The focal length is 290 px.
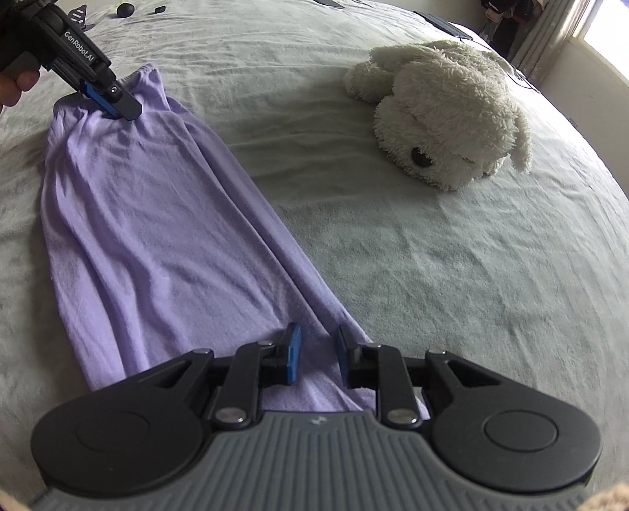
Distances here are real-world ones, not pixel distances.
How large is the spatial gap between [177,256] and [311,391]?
105 mm

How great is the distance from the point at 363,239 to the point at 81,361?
19.1 centimetres

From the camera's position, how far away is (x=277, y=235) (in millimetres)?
175

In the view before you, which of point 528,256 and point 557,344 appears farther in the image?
point 528,256

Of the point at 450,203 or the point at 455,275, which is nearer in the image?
the point at 455,275

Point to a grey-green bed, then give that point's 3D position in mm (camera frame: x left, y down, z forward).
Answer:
(452, 275), at (-102, 11, 204)

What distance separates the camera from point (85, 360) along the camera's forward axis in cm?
10.6

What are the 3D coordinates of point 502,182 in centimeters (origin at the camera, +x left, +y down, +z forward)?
(-22.4, -9.4, 29.2)

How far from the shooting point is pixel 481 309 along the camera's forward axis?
19.5 cm

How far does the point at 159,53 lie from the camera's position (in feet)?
0.985

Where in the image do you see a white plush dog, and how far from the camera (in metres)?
(440, 114), 0.198 metres

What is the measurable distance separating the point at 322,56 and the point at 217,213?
0.336 metres

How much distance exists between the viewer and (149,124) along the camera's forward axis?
195 mm

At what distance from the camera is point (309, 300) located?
15.8 centimetres

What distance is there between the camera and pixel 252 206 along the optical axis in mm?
179

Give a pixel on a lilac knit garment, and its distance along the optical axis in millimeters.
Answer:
[157,236], 152 millimeters

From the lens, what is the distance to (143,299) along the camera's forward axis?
0.136 meters

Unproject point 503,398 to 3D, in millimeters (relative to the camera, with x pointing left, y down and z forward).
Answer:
(-46, 34, 55)

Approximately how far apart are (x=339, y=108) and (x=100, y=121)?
24.5cm

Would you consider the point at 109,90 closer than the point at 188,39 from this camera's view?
Yes
